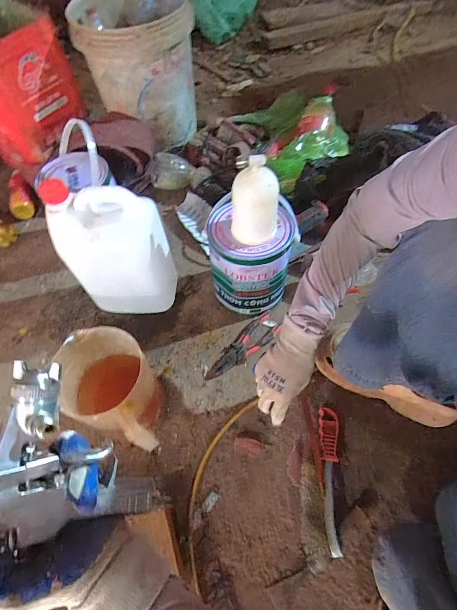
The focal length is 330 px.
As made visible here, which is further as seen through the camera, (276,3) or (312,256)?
(276,3)

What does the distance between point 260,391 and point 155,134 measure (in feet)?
2.811

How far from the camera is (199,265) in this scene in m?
0.825

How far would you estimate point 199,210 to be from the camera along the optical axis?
2.945 ft

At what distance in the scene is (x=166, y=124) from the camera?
3.218 ft

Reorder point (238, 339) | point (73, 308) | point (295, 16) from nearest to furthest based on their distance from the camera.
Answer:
point (238, 339)
point (73, 308)
point (295, 16)

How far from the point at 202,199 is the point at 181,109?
35.0cm

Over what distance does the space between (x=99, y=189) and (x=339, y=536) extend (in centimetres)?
67.2

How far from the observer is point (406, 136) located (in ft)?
2.548

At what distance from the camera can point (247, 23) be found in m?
1.467

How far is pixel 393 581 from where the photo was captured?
1.183 feet

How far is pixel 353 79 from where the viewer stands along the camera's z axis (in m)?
1.140

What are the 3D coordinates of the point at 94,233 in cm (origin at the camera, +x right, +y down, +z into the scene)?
(-23.2, -12.4, 57.1)

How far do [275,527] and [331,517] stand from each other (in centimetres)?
9.1

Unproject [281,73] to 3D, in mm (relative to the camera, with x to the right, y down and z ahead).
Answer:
(208, -910, 1337)

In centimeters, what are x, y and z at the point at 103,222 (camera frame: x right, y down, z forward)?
(-21.4, -14.0, 56.5)

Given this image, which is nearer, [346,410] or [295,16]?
[346,410]

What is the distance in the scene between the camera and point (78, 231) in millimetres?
565

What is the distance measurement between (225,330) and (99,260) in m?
0.291

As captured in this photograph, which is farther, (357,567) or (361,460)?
(361,460)

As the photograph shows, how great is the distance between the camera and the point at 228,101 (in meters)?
1.263

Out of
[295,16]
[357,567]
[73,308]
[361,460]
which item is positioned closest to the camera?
[357,567]

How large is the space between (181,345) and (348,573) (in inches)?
18.85
